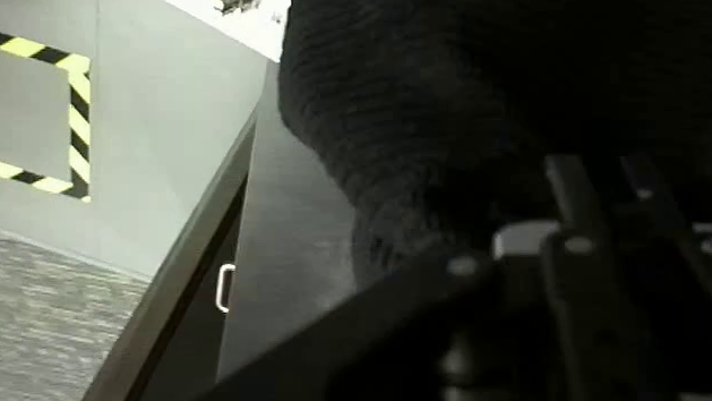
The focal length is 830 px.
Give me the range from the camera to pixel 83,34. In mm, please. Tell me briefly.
The range from the camera to pixel 83,34 is 1994 mm.
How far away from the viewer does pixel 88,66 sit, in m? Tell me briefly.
Pixel 88,66 sits 2.054 m from the camera.
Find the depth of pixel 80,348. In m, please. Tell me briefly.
From where the picture was taken, pixel 80,348 is about 2.862 m away.
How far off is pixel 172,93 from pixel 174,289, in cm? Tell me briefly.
In the real scene, pixel 174,289 and pixel 172,93 are separated by 72.2 cm, point to point.
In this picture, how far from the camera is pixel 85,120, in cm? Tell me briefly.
The distance between the lens and pixel 85,120 is 217.8 cm.
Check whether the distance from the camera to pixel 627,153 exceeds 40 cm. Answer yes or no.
No.
